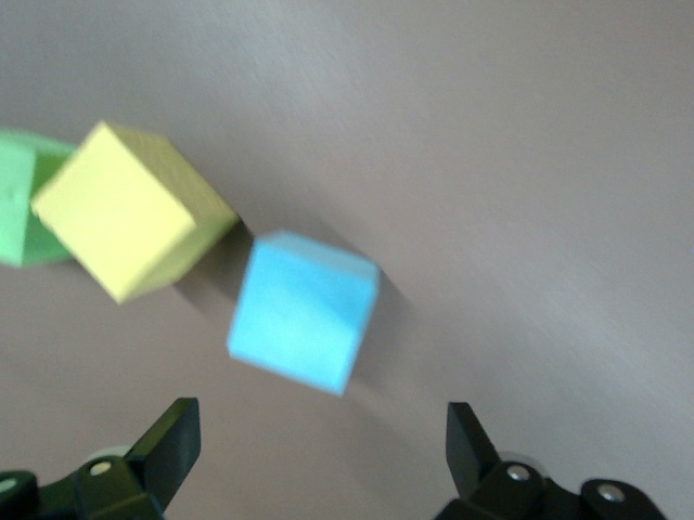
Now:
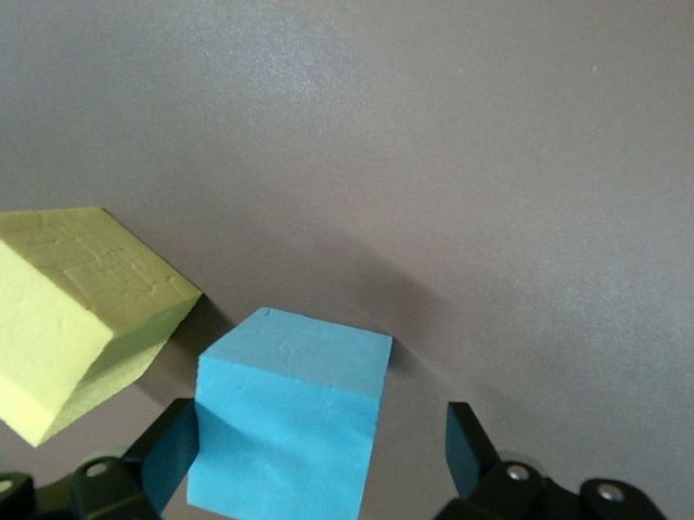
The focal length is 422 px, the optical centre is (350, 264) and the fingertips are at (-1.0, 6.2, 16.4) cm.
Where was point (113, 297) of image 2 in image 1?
[190, 200]
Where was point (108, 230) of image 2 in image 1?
[176, 157]
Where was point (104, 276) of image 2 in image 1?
[182, 186]
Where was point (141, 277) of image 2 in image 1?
[202, 194]
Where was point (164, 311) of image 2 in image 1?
[219, 219]
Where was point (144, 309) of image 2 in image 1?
[208, 214]
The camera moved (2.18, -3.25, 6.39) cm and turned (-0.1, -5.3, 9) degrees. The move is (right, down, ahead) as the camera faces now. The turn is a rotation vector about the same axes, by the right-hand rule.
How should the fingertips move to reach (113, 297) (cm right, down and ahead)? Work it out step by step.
Same point in image 1: (190, 200)
Lens distortion: small
With the camera's turn undone = (190, 200) rotated by (0.1, 5.3, -9) degrees = (225, 223)
Parallax in x = 225 - 113 = 112 px
Pixels from centre = 225 - 350 = -125 px
Depth = (focal length * move right - pixels from centre * move ahead) / parallax = (422 * 2.18 - (-125) * 6.39) / 112 = (919.96 - (-798.75)) / 112 = 1718.71 / 112 = 15.3 cm
Right of the camera = (x - centre x) * depth / focal length = (113 - 350) * 15.3 / 422 = -8.6 cm
Down from the camera = (y - centre y) * depth / focal length = (297 - 264) * 15.3 / 422 = 1.2 cm
Offset = (right, down, depth) - fingertips = (-8.6, 1.2, 15.3) - (-1.0, 6.2, 16.4) = (-7.6, -5.0, -1.1) cm
Between the fingers? no
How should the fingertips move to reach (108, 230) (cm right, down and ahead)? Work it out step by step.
Same point in image 1: (176, 157)
Lens distortion: small
With the camera's turn undone = (176, 157) rotated by (0.1, 5.3, -9) degrees = (206, 184)
Parallax in x = 206 - 108 = 98 px
Pixels from centre = 206 - 350 = -144 px
Depth = (focal length * move right - pixels from centre * move ahead) / parallax = (422 * 2.18 - (-144) * 6.39) / 98 = (919.96 - (-920.16)) / 98 = 1840.12 / 98 = 18.8 cm
Right of the camera = (x - centre x) * depth / focal length = (108 - 350) * 18.8 / 422 = -10.8 cm
Down from the camera = (y - centre y) * depth / focal length = (230 - 264) * 18.8 / 422 = -1.5 cm
Offset = (right, down, depth) - fingertips = (-10.8, -1.5, 18.8) - (-1.0, 6.2, 16.4) = (-9.8, -7.7, 2.4) cm
Between the fingers? no
